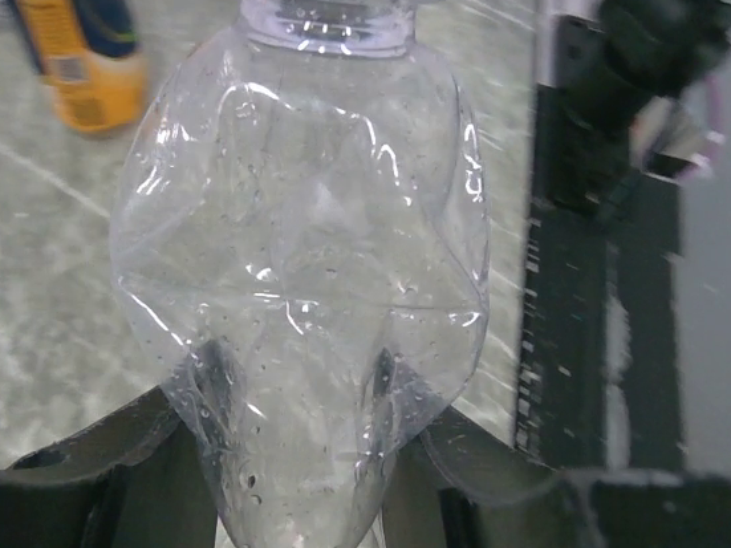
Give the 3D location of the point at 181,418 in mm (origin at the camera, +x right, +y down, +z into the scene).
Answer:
(-32, 25, 95)

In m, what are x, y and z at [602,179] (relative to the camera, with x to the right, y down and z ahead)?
(0.183, -0.073, 0.457)

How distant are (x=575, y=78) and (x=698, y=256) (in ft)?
0.56

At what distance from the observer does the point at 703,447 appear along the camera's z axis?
396 millimetres

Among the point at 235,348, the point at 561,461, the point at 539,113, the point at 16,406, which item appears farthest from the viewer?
the point at 539,113

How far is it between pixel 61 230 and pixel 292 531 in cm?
34.6

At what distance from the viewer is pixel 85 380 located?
333 mm

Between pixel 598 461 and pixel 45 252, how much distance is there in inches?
15.13

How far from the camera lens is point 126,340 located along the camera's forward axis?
348 mm

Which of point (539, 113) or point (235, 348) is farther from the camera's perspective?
point (539, 113)

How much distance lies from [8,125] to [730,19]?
47.6cm

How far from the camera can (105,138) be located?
0.40 metres

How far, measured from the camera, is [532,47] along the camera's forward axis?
0.52 metres

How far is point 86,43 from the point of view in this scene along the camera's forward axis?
12.70 inches

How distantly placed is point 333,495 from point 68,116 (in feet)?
1.20

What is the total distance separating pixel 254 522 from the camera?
8.6 cm

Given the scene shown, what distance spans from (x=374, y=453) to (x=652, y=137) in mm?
489

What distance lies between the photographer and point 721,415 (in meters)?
0.41

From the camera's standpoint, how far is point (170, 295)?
8.4cm

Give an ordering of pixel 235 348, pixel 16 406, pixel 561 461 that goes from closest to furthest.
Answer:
pixel 235 348 → pixel 16 406 → pixel 561 461

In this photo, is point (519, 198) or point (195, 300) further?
point (519, 198)

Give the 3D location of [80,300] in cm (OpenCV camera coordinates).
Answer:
(-18.1, 1.7, 35.1)

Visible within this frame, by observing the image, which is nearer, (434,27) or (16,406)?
(16,406)
